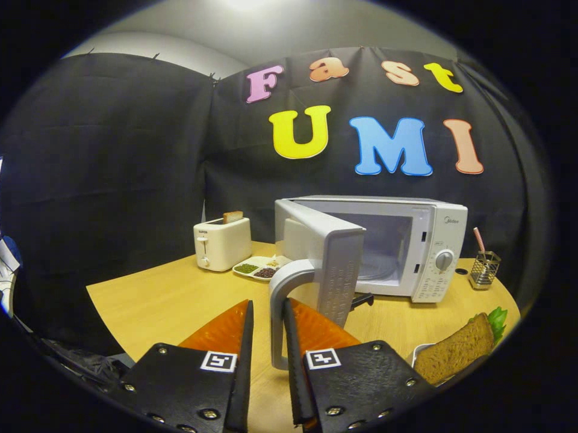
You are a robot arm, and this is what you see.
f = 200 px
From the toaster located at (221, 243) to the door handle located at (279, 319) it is 45.0 centimeters.
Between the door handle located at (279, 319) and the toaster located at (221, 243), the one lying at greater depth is the toaster.
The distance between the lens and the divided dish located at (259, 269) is 54.9 centimeters.
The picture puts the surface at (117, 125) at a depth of 56.8 centimeters.
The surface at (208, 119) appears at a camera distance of 105.1 centimeters.
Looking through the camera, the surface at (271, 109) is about 90.2 centimeters away.
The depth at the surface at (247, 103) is 95.6 centimeters.
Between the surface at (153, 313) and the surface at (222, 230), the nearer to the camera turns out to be the surface at (153, 313).
